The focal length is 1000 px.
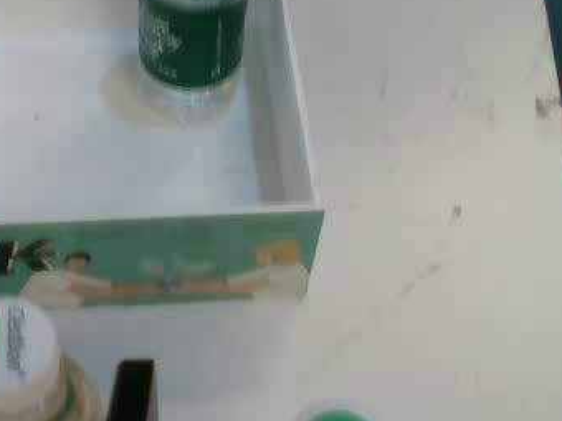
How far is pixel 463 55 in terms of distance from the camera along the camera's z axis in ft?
2.13

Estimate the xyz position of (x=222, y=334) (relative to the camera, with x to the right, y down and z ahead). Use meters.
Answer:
(-0.031, 0.065, 0.522)

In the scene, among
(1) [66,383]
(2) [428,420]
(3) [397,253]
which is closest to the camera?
(1) [66,383]

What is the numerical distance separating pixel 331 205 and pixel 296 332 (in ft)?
0.28

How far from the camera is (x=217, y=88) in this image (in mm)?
573

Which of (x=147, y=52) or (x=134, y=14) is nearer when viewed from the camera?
(x=147, y=52)

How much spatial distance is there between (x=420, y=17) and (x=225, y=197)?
196 mm

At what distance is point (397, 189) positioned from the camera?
1.921ft

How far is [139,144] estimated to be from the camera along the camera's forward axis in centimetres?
58.5

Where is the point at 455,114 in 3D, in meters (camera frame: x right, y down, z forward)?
(0.105, -0.058, 0.620)

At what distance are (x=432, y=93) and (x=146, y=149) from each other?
7.15 inches

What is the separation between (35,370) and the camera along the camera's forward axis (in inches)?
11.37

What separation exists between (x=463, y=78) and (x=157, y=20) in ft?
0.69

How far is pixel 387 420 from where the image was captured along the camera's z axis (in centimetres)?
50.3

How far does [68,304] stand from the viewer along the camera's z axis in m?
0.52

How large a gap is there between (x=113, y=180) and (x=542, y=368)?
0.25 meters

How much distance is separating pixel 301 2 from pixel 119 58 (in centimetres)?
13.0

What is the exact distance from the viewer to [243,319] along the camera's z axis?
1.732 feet

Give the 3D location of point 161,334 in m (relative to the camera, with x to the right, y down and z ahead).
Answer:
(-0.062, 0.065, 0.518)

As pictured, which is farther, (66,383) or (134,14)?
(134,14)

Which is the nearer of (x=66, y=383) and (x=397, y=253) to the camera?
(x=66, y=383)

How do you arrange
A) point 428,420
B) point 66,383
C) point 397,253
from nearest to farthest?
1. point 66,383
2. point 428,420
3. point 397,253

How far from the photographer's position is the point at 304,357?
1.700 feet
